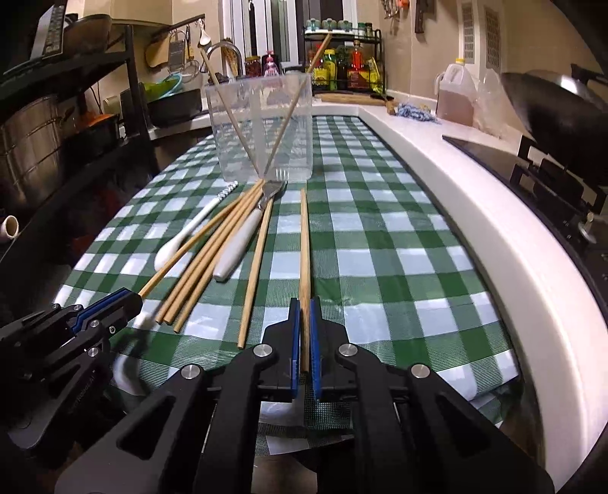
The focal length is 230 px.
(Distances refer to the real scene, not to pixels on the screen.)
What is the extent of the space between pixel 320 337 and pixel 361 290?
9.5 centimetres

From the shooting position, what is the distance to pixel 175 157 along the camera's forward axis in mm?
788

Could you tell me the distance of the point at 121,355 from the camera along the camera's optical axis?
12.7 centimetres

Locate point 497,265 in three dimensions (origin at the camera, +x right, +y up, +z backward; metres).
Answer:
(0.156, -0.013, -0.140)

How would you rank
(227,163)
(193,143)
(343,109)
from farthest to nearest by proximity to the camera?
(193,143) > (343,109) > (227,163)

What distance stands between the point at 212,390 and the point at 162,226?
25.6cm

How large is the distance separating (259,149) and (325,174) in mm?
105

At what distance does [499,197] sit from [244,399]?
0.923 feet

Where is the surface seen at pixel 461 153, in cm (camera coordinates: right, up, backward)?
(25.6, 15.5, -29.2)

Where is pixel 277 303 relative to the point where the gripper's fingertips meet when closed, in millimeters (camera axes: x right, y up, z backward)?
(-21, -4, -43)

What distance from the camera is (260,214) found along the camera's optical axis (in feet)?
0.82

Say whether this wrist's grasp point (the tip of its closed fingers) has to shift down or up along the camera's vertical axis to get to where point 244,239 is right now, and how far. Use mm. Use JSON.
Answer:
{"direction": "up", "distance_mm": 45}

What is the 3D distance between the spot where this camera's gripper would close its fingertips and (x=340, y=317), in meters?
0.04

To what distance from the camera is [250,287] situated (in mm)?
177

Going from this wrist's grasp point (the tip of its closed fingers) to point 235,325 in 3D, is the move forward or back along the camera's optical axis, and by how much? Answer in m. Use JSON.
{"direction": "forward", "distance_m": 0.027}

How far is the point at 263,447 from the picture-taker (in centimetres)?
10.7

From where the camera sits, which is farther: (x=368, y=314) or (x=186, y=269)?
(x=186, y=269)

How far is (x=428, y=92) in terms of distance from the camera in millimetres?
663

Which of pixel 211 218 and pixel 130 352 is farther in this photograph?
pixel 211 218

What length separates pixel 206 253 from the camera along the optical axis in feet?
0.69

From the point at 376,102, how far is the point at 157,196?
0.75m

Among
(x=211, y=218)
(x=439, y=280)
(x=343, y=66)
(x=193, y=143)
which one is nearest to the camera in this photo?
(x=439, y=280)

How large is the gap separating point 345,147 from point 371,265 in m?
0.33

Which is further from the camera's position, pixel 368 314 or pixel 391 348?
pixel 368 314

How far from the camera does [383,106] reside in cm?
68.1

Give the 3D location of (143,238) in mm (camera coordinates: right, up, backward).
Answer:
(-201, 13, -243)

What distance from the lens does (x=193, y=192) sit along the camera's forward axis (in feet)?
1.06
